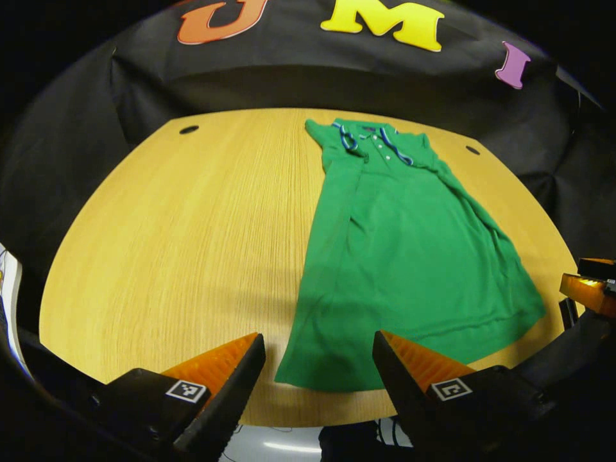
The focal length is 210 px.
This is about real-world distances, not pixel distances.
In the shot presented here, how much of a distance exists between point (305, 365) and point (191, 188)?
29.5 cm

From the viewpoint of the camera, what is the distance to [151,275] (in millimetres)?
182

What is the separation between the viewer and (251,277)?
0.633ft

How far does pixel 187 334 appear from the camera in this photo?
15.0 centimetres

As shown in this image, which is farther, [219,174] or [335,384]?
[219,174]

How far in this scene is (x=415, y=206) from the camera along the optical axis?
0.267 meters

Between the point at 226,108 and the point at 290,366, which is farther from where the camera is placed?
the point at 226,108

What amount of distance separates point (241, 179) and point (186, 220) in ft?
0.340

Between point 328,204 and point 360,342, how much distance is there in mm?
181

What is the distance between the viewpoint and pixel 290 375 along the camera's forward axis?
13.6 centimetres

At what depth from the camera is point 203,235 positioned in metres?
0.218

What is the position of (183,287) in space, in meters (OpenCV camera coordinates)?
(-0.131, 0.066, 0.179)

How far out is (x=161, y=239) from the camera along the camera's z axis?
0.212m

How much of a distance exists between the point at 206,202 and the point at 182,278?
119 millimetres

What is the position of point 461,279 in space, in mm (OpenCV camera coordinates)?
(191, 69, 198)

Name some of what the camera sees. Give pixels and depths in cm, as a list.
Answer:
- table (182, 231): 22.1 cm
- green shirt (407, 256): 21.6 cm

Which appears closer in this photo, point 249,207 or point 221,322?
point 221,322

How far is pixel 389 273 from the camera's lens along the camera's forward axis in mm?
203
